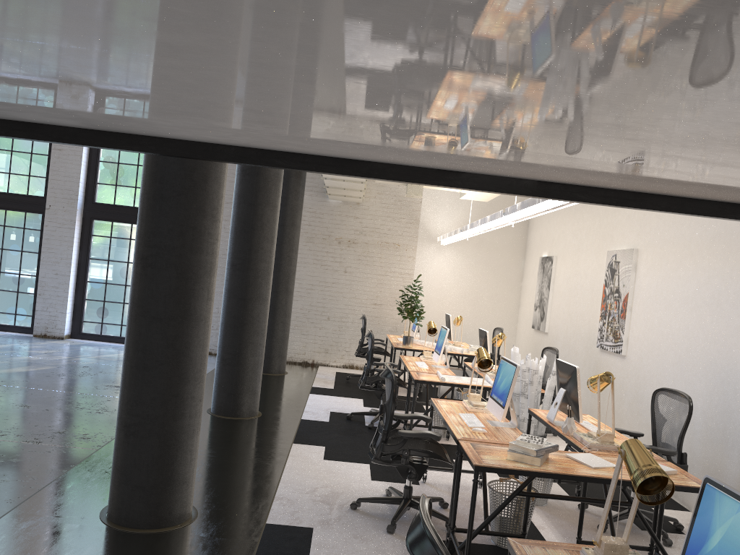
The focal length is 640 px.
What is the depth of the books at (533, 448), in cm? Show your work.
Edge pixels: (508, 446), (557, 450)
Actual span ≈ 29.5 cm
Span in pixels = √((557 - 508)² + (450 - 446)²) = 49 px
Depth = focal length · actual span / span in pixels = 640 · 29.5 / 49 = 385.3 cm
